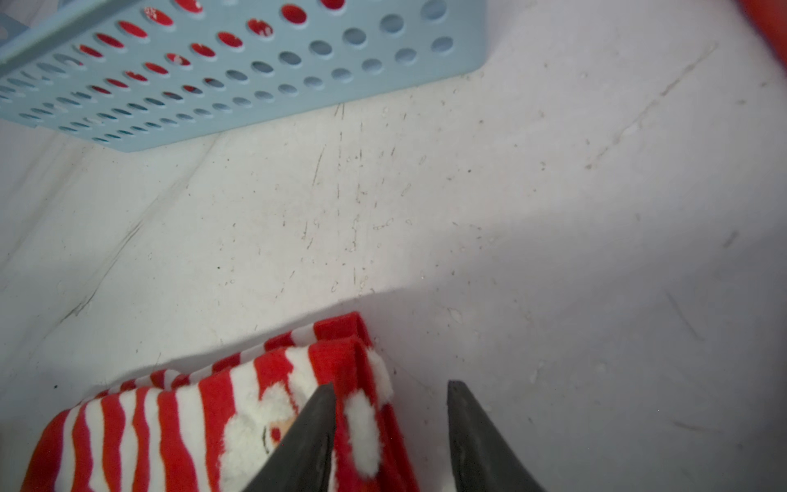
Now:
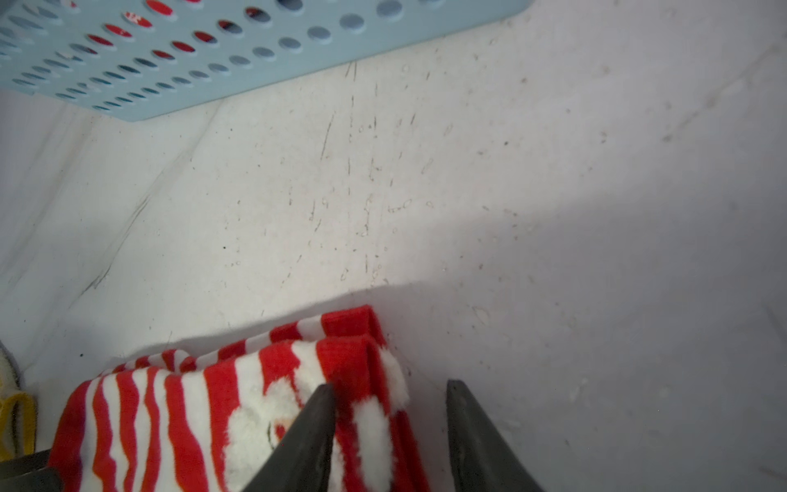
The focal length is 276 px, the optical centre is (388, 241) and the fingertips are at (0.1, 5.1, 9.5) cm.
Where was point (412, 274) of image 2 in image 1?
[395, 283]
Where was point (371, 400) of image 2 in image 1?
[358, 393]
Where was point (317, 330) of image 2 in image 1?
[310, 336]
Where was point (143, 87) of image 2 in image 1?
[146, 122]
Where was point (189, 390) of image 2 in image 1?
[183, 404]
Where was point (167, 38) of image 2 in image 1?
[179, 82]
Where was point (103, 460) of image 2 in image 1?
[81, 490]
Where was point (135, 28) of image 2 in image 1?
[152, 74]
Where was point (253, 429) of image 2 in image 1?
[249, 436]
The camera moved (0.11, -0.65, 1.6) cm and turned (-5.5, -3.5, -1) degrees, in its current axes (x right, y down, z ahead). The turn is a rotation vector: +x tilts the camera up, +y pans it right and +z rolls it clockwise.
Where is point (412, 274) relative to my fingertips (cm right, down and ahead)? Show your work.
In image 1: (395, 283)
Lens distortion: small, but non-square pixels can throw off triangulation
Estimated depth: about 10.9 cm
Right of the camera = (x - centre x) * depth / focal length = (412 - 388) * 10.9 / 276 = 0.9 cm
Down from the camera = (y - centre y) * depth / focal length = (274 - 241) * 10.9 / 276 = 1.3 cm
Offset = (right, down, depth) - fingertips = (0.9, 1.3, 10.9) - (0.1, 5.1, 9.5) = (0.8, -3.8, 1.4) cm
Would the fingertips close on that exact spot? no
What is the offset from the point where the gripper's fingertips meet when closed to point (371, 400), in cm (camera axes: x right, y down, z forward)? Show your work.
In image 1: (358, 393)
Lens distortion: small
Corrected for the turn = (358, 393) rotated by (5.5, 3.5, 1) degrees = (374, 359)
Shift in y = 359 - 400 = -41 px
Pixels from centre = 359 - 241 = 118 px
Depth = (focal length * move down - pixels from centre * move ahead) / shift = (276 * (-0.65) - 118 * 1.6) / (-41) = (-179.4 - 188.8) / (-41) = -368.2 / (-41) = 9.0 cm
Right of the camera: about -0.5 cm
Down from the camera: about 4.8 cm
Offset = (right, down, depth) - fingertips = (-0.5, 4.8, 9.0) - (0.1, 5.1, 9.5) = (-0.6, -0.3, -0.5) cm
Would the fingertips close on that exact spot? yes
